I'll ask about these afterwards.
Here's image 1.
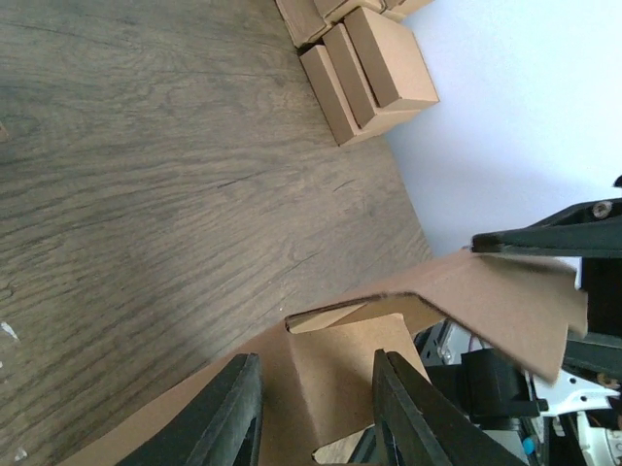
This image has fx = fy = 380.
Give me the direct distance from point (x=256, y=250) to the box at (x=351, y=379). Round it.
26 centimetres
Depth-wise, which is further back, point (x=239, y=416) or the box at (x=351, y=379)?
the box at (x=351, y=379)
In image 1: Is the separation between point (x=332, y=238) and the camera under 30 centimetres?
no
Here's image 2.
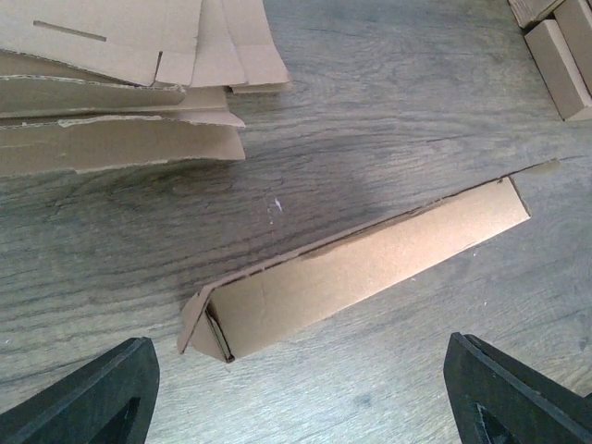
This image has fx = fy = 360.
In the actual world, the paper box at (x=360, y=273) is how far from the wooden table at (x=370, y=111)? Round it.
26 centimetres
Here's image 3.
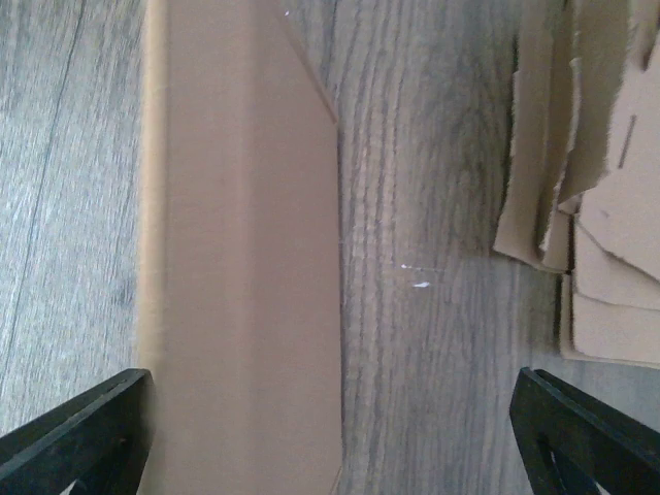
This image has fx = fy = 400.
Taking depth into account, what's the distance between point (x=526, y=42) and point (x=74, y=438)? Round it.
32 centimetres
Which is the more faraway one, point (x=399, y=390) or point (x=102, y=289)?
point (x=399, y=390)
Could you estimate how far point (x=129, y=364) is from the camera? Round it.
21 centimetres
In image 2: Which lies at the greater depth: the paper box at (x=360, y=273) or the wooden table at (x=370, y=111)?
the wooden table
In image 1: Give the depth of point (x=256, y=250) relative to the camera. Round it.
36 centimetres
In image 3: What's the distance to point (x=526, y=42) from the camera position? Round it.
27 centimetres
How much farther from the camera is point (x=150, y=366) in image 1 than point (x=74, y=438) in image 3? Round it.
19 centimetres
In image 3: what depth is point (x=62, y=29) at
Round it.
21 centimetres
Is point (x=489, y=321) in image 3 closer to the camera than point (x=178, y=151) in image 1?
yes
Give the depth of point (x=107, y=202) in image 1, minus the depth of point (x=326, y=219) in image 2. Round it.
-6 centimetres
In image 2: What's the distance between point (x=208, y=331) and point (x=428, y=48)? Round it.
43 centimetres
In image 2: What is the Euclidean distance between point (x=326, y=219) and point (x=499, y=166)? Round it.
24 centimetres
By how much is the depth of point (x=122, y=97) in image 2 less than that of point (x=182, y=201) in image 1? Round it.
7 centimetres
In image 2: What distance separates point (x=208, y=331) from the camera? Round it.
14 centimetres
